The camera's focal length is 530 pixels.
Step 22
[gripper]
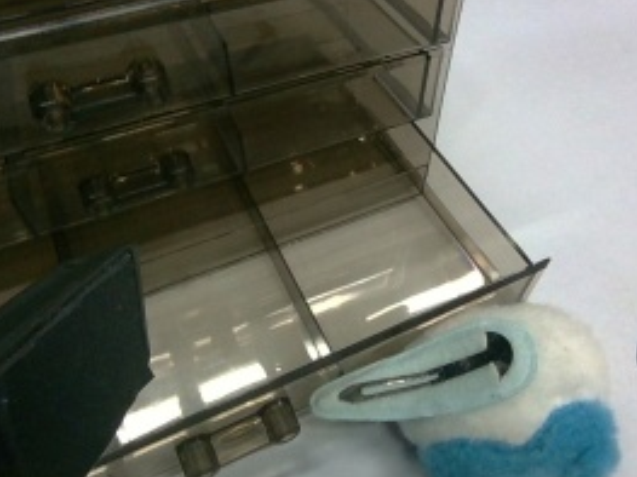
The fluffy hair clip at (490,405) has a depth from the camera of 0.142 meters.
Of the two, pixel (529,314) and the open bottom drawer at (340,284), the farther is the open bottom drawer at (340,284).
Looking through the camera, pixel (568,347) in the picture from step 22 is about 0.146 meters away.
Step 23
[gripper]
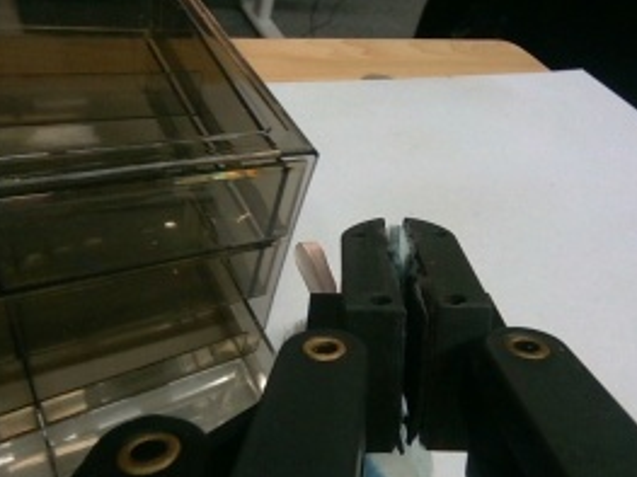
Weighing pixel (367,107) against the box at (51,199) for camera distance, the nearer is the box at (51,199).
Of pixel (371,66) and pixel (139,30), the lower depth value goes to pixel (139,30).
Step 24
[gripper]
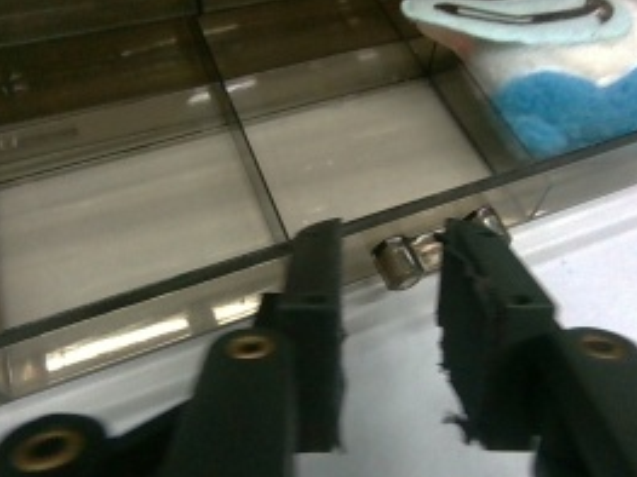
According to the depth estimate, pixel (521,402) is 0.077 meters from the camera.
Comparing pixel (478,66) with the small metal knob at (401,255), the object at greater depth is pixel (478,66).
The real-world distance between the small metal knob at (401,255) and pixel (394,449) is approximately 0.046 meters.
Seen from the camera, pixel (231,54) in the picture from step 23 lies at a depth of 0.173 meters.
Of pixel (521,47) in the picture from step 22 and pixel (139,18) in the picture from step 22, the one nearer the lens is pixel (139,18) in the picture from step 22.
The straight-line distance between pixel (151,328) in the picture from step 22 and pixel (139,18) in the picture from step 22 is 0.108 meters.
